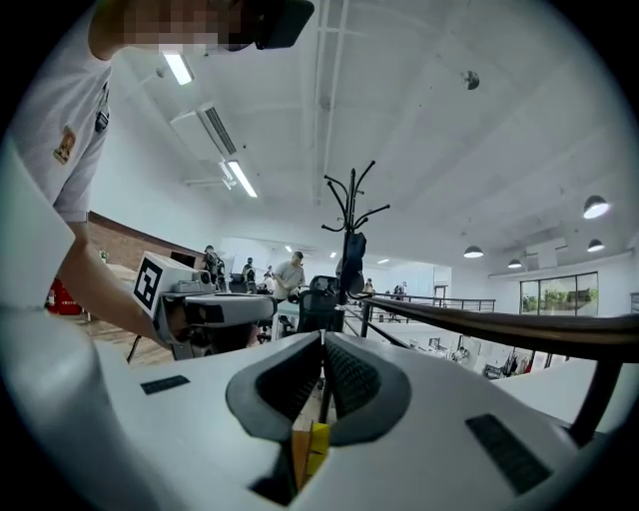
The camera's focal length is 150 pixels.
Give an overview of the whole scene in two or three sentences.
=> The scene is a large, white-walled indoor space with a high ceiling, seen through a fisheye lens from a gripper. A person in a light short-sleeved top is close by on the left, near a device bearing a black-and-white square marker, while other people are in the background. A black coat stand rises near the middle, and a railing runs along the right side with windows beyond it.
Find the depth of the surface at (421, 213). Report lengths in centimeters. Roughly is fine.
=> ~432cm
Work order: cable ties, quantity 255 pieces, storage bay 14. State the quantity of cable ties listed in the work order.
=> 255 pieces
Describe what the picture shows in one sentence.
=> A fisheye view over a gripper's dark fingers shows a bright indoor workspace with a black coat stand, a railing, and a person close by on the left.
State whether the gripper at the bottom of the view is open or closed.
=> Nearly closed, with a narrow gap
Is the coat stand @ (350, 231) farther from the camera than the surface at (285, 242), or is it the other way around?
=> the surface at (285, 242)
